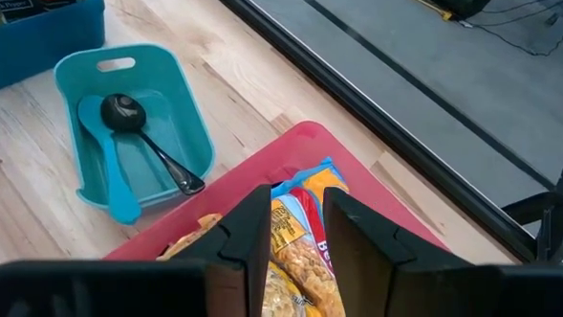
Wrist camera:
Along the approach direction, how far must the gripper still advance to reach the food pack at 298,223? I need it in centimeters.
Around 11.4cm to go.

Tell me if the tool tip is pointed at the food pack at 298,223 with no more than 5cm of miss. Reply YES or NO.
NO.

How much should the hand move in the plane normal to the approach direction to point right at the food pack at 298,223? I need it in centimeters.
Move the gripper 1.2cm right and 8.9cm down.

